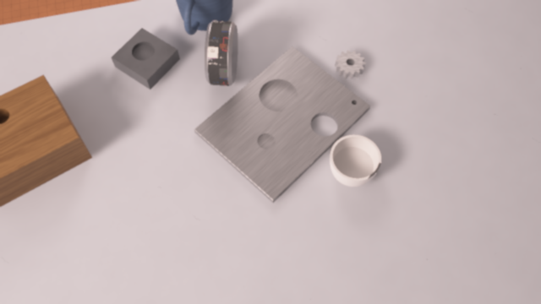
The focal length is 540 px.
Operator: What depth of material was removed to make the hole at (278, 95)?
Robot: 0.7cm.
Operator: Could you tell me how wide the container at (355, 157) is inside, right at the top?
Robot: 5.8cm.
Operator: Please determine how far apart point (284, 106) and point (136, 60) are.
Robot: 21.4cm.
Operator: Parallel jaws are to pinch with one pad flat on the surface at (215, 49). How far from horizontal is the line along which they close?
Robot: 60 deg.
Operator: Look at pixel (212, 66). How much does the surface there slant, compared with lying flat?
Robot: 60 deg.
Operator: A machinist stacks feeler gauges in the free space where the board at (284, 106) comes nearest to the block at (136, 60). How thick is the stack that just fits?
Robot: 9.5cm.
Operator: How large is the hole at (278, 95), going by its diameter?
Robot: 5.2cm.
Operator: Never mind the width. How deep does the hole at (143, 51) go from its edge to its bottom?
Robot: 0.7cm.
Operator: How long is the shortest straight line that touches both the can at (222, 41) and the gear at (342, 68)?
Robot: 13.8cm.
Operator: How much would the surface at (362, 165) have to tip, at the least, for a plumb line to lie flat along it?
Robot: 90 deg.
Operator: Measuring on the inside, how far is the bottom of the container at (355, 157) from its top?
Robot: 2.3cm.
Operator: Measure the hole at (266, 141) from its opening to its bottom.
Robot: 0.4cm.
